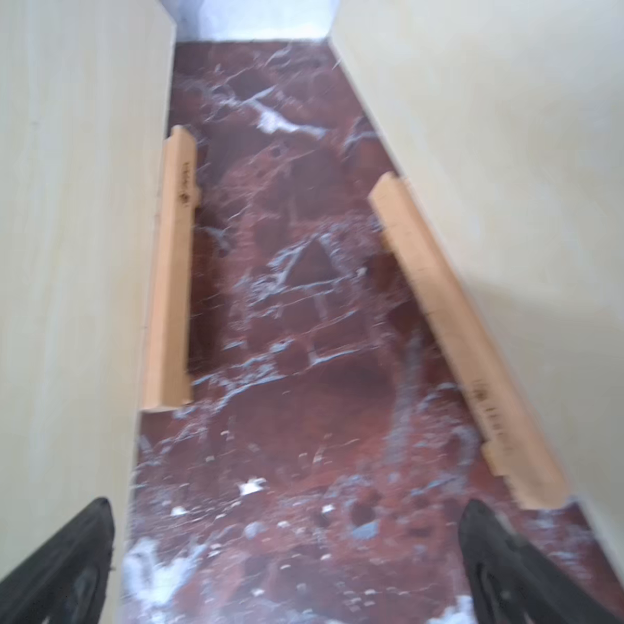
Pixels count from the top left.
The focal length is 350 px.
quick check: the narrow wooden strip located at column 515, row 449 left or right of the tool tip
Format: JSON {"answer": "right"}
What's the approach distance from the fingertips to the narrow wooden strip located at column 515, row 449? Use cm. Format: JSON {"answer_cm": 7.0}
